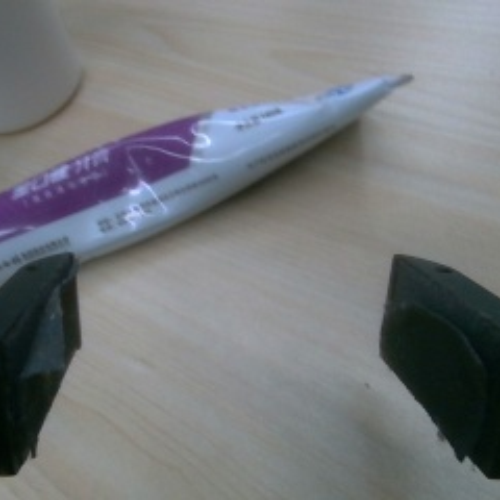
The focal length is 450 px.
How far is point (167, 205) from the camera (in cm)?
16.1
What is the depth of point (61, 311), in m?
0.086
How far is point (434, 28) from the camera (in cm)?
20.8
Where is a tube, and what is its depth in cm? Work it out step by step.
Pixel: (144, 182)
Edges: (120, 140), (159, 230)
Size in the image = sqrt((159 - 120)^2 + (230 - 140)^2) = 98 px
True size: about 3.5 cm
Distance = focal length * true size / size in the image = 450 * 3.5 / 98 = 16.1 cm
